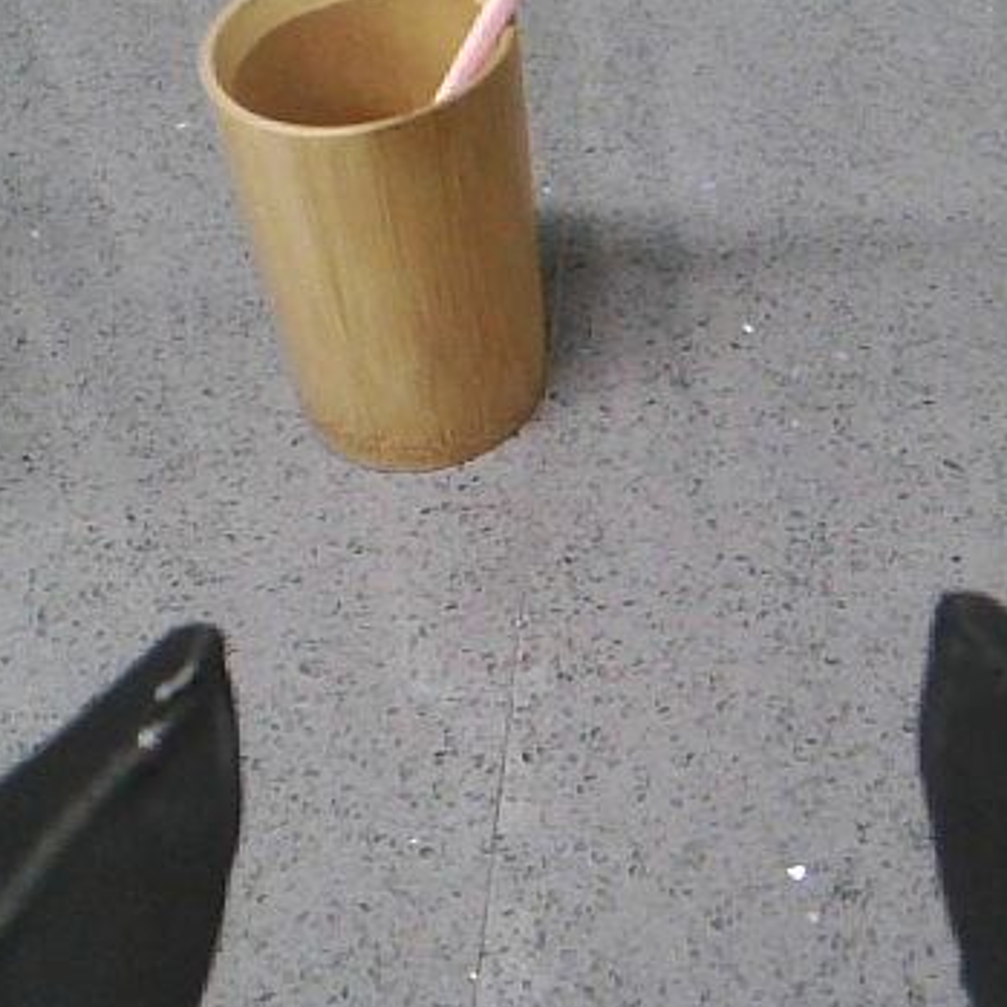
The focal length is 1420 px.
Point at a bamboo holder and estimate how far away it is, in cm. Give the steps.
Pixel: (388, 200)
Edge pixels: (255, 249), (529, 171)
Span in pixels = sqrt((529 - 255)^2 + (249 - 171)^2) = 285 px
True span: about 7.5 cm
Distance from the camera = focal length * true span / span in pixels = 1420 * 7.5 / 285 = 37.4 cm
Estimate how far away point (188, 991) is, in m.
0.098
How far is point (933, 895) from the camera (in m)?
0.331
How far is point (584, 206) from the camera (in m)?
0.510
